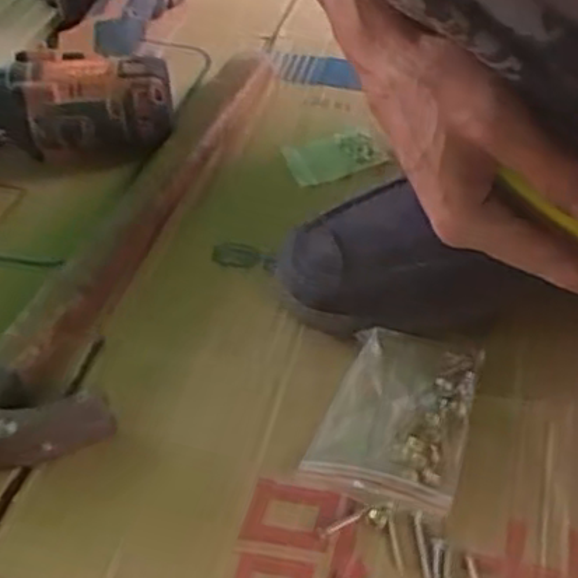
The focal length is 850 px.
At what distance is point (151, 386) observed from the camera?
0.433 m

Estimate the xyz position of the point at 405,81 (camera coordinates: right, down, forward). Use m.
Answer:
(0.047, -0.084, 0.336)

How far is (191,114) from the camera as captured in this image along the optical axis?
0.583 meters

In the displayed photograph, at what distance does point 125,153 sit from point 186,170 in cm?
4.1

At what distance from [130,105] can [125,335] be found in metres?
0.156

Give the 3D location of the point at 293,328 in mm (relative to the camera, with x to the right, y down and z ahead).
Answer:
(4, 20, 457)

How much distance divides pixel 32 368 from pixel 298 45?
329mm

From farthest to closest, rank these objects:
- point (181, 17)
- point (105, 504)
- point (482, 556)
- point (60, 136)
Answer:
point (181, 17)
point (60, 136)
point (105, 504)
point (482, 556)

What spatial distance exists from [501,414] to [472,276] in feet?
0.263

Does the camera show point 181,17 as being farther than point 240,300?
Yes

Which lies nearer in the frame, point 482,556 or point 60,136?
point 482,556

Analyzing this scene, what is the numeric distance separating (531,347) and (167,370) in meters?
0.184

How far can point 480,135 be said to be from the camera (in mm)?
316

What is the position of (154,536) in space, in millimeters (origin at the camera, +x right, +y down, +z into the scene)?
(-54, 104, 381)

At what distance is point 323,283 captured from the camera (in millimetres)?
439

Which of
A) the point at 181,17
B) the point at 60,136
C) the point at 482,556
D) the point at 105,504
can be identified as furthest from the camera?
the point at 181,17

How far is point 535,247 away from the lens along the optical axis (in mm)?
338

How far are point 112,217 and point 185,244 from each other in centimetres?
4.2

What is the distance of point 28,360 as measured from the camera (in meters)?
0.429

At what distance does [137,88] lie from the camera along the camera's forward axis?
537 millimetres

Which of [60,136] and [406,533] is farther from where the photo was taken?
[60,136]

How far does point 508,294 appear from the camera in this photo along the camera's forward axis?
441 millimetres

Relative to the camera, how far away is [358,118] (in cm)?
56.5
